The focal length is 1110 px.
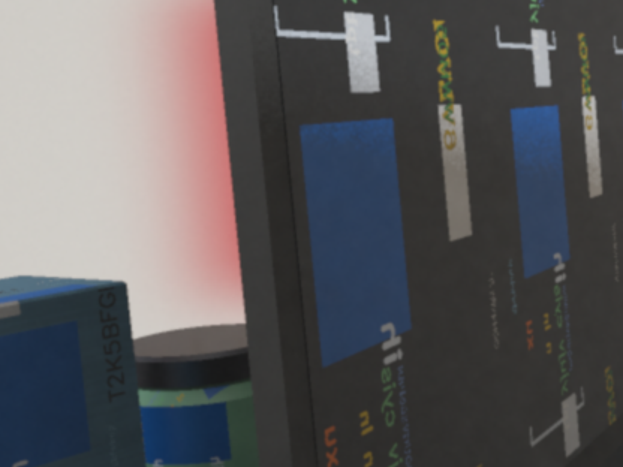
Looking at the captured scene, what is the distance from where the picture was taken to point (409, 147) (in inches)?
10.77

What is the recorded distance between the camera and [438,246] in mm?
285

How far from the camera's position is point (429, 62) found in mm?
285

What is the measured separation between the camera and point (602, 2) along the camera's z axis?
0.41 meters

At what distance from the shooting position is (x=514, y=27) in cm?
33.7

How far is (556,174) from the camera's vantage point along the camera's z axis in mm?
364

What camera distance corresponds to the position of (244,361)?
470 millimetres

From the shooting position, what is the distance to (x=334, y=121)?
243 millimetres

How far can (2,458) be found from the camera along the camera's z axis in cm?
26.6
